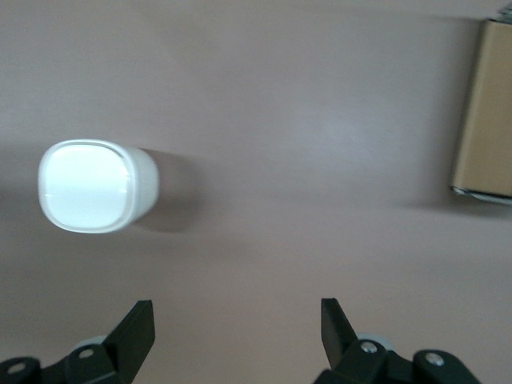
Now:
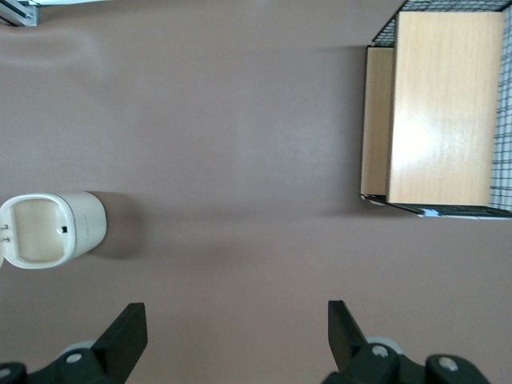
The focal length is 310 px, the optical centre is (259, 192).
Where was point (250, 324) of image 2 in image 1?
[309, 320]
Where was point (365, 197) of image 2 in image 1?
[461, 190]
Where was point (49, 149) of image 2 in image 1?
[97, 93]
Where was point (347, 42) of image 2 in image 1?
[462, 13]
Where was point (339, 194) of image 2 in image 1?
[427, 185]
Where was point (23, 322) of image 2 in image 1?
[42, 296]
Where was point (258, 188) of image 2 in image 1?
[339, 168]
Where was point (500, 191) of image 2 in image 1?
out of view
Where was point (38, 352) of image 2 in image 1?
[57, 331]
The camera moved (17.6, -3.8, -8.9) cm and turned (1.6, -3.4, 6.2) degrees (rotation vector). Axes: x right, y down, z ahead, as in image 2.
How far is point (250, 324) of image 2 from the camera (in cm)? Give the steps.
Match in image 1: (309, 320)
Lens distortion: small
Corrected for the turn = (309, 320) rotated by (-1.6, 3.4, -6.2) degrees = (343, 325)
Shift in x = 343 − 250 = 93 px
Pixels from centre = 343 − 259 = 84 px
Depth = (focal length × move right − pixels from centre × move ahead) / shift = (310 × 17.6 − 84 × (-8.9)) / 93 = (5456 − (-747.6)) / 93 = 6203.6 / 93 = 66.7 cm
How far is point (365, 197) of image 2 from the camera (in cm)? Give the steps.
Match in image 1: (461, 190)
Lens distortion: small
Corrected for the turn = (461, 190) rotated by (-1.6, 3.4, -6.2) degrees = (487, 175)
Shift in x = 487 − 365 = 122 px
Pixels from centre = 487 − 259 = 228 px
Depth = (focal length × move right − pixels from centre × move ahead) / shift = (310 × 17.6 − 228 × (-8.9)) / 122 = (5456 − (-2029.2)) / 122 = 7485.2 / 122 = 61.4 cm
